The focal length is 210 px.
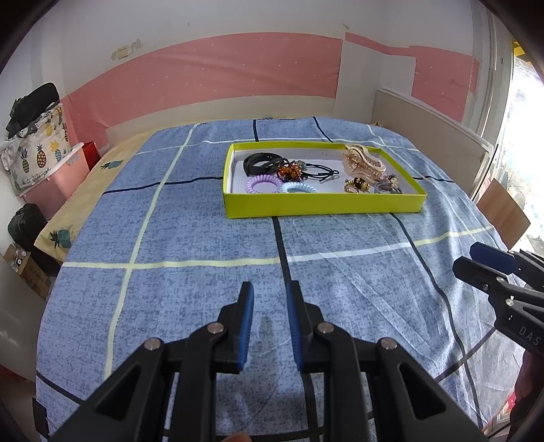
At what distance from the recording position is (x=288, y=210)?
23.1 centimetres

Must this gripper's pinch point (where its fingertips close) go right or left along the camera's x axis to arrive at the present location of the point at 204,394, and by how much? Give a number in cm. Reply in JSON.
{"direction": "left", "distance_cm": 1.9}

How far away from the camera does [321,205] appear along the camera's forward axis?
0.230 metres

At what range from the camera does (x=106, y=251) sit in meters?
0.196

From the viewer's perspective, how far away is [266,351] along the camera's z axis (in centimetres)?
13.6

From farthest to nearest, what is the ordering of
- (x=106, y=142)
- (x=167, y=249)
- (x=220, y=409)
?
(x=106, y=142) > (x=167, y=249) > (x=220, y=409)

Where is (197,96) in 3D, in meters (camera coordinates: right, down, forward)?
(-0.474, -0.904, 1.103)

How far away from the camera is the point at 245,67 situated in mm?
998

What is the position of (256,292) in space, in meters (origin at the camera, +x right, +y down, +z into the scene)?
(-0.010, 0.049, 0.172)

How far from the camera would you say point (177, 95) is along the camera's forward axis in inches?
42.12

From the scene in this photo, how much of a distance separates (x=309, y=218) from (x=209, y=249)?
116 millimetres

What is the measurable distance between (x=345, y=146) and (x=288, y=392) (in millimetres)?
346

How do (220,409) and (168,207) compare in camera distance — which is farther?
(168,207)

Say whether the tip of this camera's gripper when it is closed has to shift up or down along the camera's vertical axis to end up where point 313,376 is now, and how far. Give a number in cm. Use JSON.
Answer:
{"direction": "down", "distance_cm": 6.6}

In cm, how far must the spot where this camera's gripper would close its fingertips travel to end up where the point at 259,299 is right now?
4.2

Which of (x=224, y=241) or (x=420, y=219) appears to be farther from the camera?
(x=420, y=219)

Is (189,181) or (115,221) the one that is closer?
(115,221)

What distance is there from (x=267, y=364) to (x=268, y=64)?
1.447m

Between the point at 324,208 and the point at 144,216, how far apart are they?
8.92 inches

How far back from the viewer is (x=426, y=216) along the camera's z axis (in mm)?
249

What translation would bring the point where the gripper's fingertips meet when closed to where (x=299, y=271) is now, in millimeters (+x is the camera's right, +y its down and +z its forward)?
(27, -1, 57)

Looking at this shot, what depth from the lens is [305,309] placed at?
9.0cm

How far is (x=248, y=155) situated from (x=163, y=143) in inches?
9.96

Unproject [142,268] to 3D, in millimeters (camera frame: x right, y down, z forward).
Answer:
(-130, 36, 184)

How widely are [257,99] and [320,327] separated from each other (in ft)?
4.698

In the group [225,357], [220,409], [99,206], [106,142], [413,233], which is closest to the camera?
[225,357]

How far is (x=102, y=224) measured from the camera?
0.227 m
